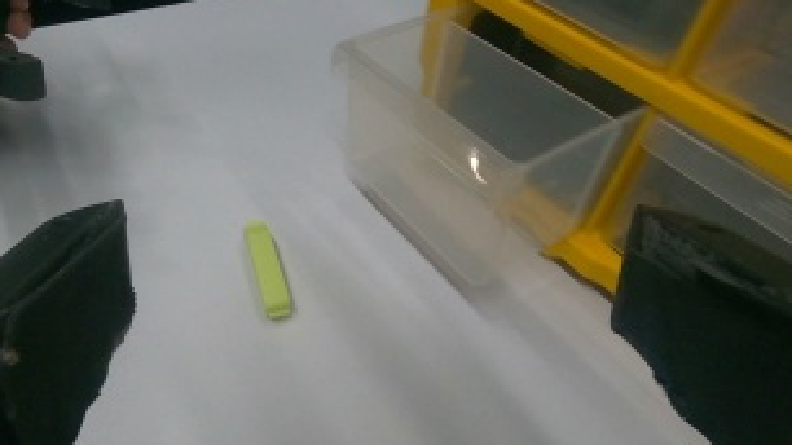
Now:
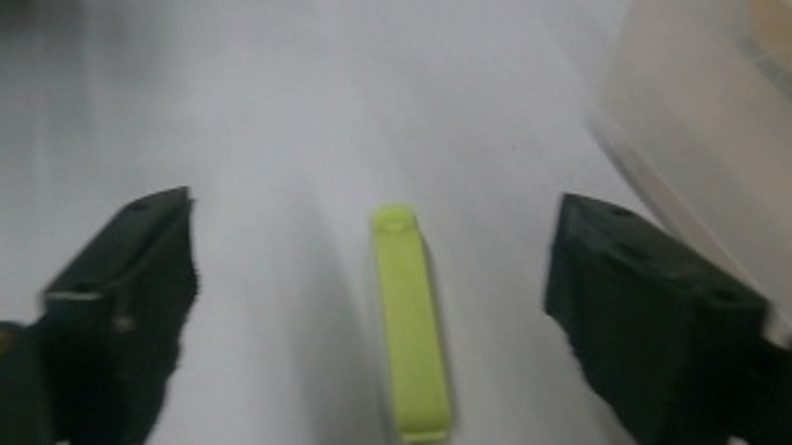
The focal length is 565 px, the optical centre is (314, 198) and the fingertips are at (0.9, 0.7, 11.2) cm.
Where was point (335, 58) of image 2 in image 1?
[214, 154]
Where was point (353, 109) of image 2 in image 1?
[227, 179]
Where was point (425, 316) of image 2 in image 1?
[274, 263]
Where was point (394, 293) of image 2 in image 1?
[258, 256]
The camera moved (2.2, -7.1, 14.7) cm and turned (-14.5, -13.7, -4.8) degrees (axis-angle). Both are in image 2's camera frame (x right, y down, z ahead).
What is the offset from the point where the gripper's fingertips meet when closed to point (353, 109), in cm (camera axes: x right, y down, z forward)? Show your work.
Match in image 1: (227, 179)
Lens distortion: small
Corrected for the turn = (227, 179) rotated by (14.5, 13.7, 4.8) degrees = (371, 30)
Parallax in y = 30 − 109 = -79 px
Pixels from centre = 30 − 198 = -168 px
Depth = (focal length × move down − pixels from centre × move ahead) / parallax = (565 × (-7.1) − (-168) × 14.7) / (-79) = (-4011.5 − (-2469.6)) / (-79) = -1541.9 / (-79) = 19.5 cm
Right of the camera = (x − centre x) × depth / focal length = (353 − 314) × 19.5 / 565 = 1.3 cm
Down from the camera = (y − centre y) × depth / focal length = (109 − 198) × 19.5 / 565 = -3.1 cm
Offset = (right, down, depth) − fingertips = (1.3, -3.1, 19.5) − (0.9, 0.7, 11.2) = (0.4, -3.8, 8.3) cm
Between the fingers? no
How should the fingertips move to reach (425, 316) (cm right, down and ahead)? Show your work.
Match in image 1: (274, 263)
Lens distortion: small
Corrected for the turn = (274, 263) rotated by (14.5, 13.7, 4.8) degrees = (411, 121)
Parallax in y = 121 − 316 = -195 px
Pixels from centre = 121 − 198 = -77 px
Depth = (focal length × move down − pixels from centre × move ahead) / parallax = (565 × (-7.1) − (-77) × 14.7) / (-195) = (-4011.5 − (-1131.9)) / (-195) = -2879.6 / (-195) = 14.8 cm
Right of the camera = (x − centre x) × depth / focal length = (425 − 314) × 14.8 / 565 = 2.9 cm
Down from the camera = (y − centre y) × depth / focal length = (316 − 198) × 14.8 / 565 = 3.1 cm
Offset = (right, down, depth) − fingertips = (2.9, 3.1, 14.8) − (0.9, 0.7, 11.2) = (2.0, 2.4, 3.6) cm
Between the fingers? no
